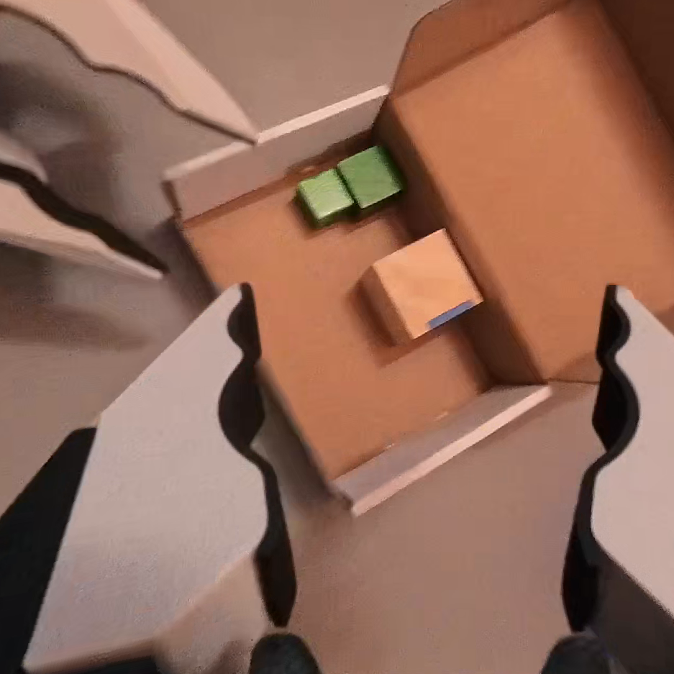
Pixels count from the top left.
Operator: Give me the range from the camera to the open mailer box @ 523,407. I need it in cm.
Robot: ~24.6 centimetres.
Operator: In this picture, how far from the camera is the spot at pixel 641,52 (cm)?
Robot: ~23.2 centimetres.
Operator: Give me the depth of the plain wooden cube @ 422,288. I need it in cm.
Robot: ~26.0 centimetres.
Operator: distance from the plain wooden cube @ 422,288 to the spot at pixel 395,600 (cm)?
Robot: ~15.3 centimetres.
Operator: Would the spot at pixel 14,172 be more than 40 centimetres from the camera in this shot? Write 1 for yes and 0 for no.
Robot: 0
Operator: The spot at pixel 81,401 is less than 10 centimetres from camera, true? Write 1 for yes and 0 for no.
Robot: 0
